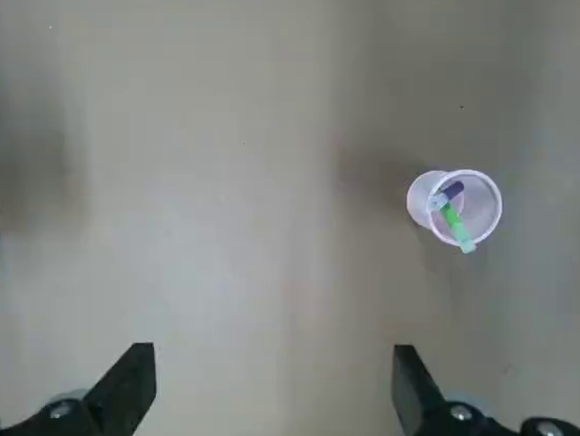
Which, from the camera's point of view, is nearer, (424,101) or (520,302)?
(424,101)

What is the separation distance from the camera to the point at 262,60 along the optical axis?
533mm

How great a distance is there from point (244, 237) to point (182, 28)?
0.937 feet

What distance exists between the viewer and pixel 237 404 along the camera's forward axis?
2.008ft

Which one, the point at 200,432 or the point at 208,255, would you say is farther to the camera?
the point at 200,432

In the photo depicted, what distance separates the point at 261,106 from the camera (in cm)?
54.3

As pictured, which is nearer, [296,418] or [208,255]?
[208,255]

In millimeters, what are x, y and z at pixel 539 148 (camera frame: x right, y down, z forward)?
(348, -97, 555)

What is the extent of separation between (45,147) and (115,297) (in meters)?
0.225

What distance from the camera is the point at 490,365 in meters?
0.606

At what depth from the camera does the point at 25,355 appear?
596mm

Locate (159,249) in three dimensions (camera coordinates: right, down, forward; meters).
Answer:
(-0.182, 0.045, 0.572)

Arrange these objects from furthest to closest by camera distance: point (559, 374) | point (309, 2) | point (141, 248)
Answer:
point (559, 374) > point (141, 248) > point (309, 2)

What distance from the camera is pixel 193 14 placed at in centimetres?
52.3

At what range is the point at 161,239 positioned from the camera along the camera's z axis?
570 mm

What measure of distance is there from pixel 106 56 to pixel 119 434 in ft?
1.742

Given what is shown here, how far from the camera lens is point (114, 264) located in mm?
575

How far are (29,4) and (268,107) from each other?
1.073 ft

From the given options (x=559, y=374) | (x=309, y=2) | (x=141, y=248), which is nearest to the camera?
(x=309, y=2)

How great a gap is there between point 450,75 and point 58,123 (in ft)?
1.732

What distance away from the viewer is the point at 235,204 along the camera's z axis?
564mm

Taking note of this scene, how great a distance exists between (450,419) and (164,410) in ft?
2.024

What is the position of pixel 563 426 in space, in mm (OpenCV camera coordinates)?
(61, 46, 88)
